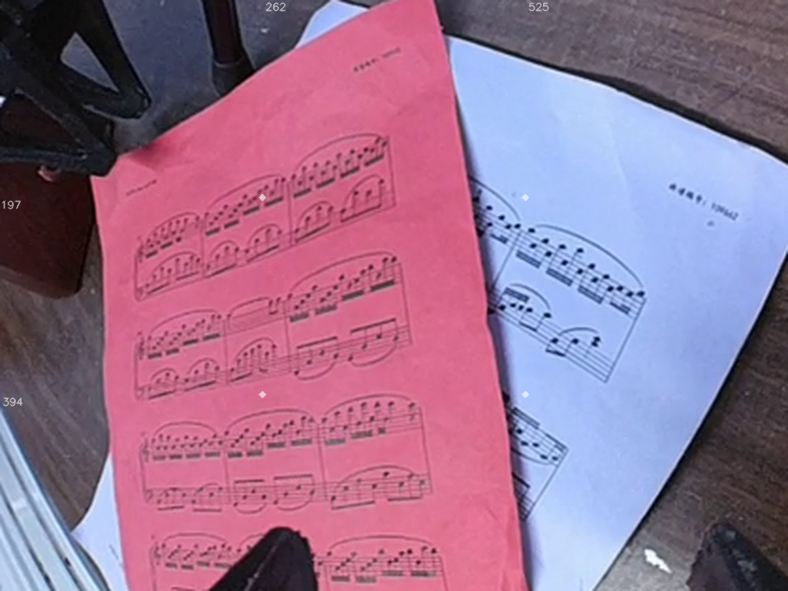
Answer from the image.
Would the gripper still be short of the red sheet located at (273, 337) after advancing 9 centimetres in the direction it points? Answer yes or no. yes
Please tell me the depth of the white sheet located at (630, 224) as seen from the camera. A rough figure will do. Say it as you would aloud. seventeen centimetres
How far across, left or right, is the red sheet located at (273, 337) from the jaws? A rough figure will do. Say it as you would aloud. eight centimetres left
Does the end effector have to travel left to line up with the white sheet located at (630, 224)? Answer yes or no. no
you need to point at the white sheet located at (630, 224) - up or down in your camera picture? up
